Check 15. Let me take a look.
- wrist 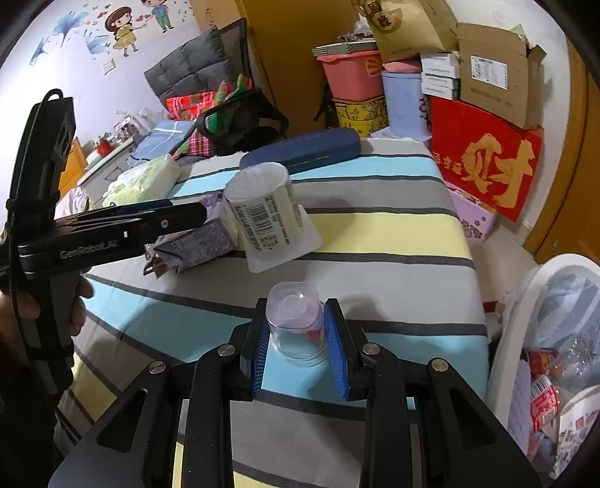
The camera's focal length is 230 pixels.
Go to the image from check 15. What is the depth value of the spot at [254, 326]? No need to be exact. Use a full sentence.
The distance from the camera to the spot at [254, 326] comes out to 9 cm.
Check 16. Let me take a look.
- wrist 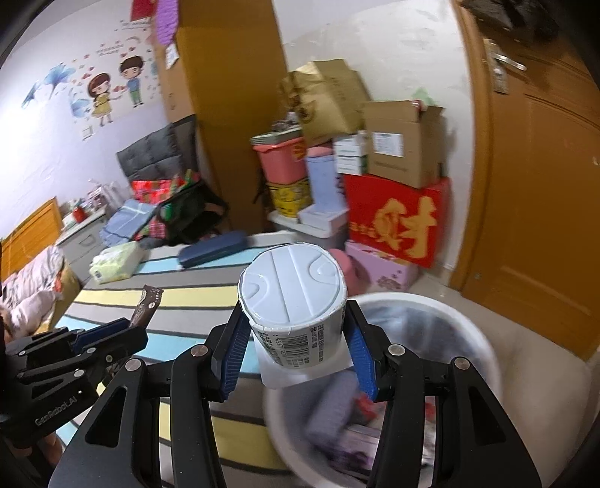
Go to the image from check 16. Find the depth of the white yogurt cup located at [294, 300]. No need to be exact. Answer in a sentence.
The camera sees the white yogurt cup located at [294, 300] at a depth of 9 cm.
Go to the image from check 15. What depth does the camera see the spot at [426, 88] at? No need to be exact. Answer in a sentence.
Along the camera's viewing axis, the spot at [426, 88] is 50 cm out.
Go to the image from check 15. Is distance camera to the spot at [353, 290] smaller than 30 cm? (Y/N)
Y
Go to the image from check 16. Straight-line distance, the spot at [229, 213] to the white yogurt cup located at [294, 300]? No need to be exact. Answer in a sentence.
Measured in 3D, the distance from the spot at [229, 213] to the white yogurt cup located at [294, 300] is 109 cm.
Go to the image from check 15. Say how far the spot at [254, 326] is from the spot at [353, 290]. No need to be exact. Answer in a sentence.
Going straight from the spot at [254, 326] to the spot at [353, 290] covers 8 cm.
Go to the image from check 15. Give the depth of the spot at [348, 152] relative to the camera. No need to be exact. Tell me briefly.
The spot at [348, 152] sits 24 cm from the camera.
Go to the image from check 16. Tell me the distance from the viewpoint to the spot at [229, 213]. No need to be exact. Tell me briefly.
The depth at the spot at [229, 213] is 111 cm.
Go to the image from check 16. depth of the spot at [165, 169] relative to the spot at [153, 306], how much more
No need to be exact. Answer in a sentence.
From the camera, the spot at [165, 169] is more distant than the spot at [153, 306] by 66 cm.
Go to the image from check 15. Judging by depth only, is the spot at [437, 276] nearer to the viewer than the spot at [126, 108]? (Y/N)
Y
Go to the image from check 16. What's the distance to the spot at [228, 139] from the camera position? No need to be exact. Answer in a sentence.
The camera is separated from the spot at [228, 139] by 95 cm.
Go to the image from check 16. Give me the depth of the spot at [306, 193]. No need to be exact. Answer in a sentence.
The camera sees the spot at [306, 193] at a depth of 107 cm.
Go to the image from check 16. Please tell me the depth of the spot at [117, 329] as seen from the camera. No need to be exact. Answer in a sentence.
The photo places the spot at [117, 329] at a depth of 12 cm.
